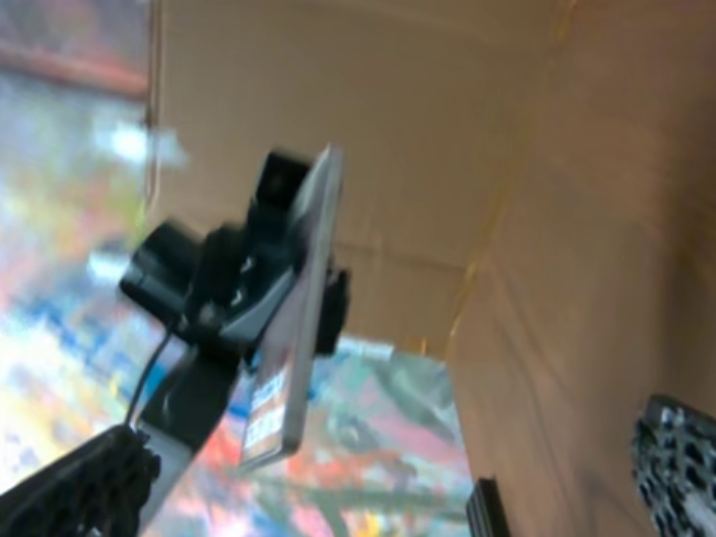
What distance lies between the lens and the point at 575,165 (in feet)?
1.93

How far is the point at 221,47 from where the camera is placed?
738mm

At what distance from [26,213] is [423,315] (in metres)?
0.75

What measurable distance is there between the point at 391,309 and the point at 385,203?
0.22 metres

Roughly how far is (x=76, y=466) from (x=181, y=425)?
319mm

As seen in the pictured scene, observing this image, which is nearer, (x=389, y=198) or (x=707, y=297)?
(x=707, y=297)

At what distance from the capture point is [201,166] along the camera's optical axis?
2.708 feet

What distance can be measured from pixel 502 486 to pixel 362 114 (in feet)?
1.87

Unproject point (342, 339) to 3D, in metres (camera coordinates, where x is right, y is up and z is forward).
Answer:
(-0.029, -0.143, 0.991)

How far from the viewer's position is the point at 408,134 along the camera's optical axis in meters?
0.79

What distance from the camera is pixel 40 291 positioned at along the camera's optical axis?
969 millimetres

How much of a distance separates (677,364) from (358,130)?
22.53 inches

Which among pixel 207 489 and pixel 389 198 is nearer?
pixel 389 198

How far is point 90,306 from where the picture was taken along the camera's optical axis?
0.97 meters

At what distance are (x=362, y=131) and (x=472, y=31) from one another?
219 millimetres

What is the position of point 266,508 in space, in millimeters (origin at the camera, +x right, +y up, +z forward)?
(-226, -600, 1237)

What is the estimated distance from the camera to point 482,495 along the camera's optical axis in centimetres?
63.4

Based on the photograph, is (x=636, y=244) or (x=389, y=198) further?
(x=389, y=198)

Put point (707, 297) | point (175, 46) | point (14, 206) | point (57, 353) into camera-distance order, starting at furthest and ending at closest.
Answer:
point (57, 353) → point (14, 206) → point (175, 46) → point (707, 297)

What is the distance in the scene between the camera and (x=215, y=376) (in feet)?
1.23

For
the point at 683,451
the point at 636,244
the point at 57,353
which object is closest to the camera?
the point at 683,451

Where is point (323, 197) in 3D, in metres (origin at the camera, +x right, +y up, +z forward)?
(-0.018, 0.037, 0.259)

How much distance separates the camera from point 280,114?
0.78 meters
